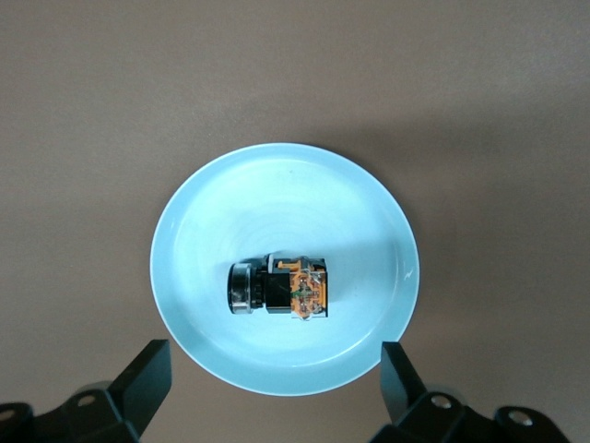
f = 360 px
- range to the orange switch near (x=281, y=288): 9 in.
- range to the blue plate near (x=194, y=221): 10 in.
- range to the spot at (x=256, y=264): 10 in.
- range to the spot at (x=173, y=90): 9 in.
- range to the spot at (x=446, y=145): 9 in.
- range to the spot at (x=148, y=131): 10 in.
